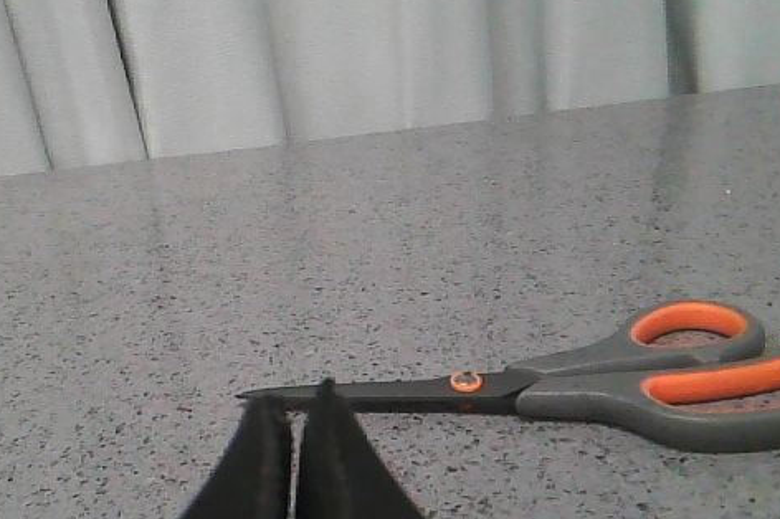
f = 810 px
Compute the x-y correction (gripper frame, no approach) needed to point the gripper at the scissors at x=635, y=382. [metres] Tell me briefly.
Shift 0.11 metres right and 0.07 metres down.
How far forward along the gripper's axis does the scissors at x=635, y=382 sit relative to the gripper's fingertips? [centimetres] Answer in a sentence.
The forward distance from the fingertips along the gripper's axis to the scissors at x=635, y=382 is 13 centimetres.
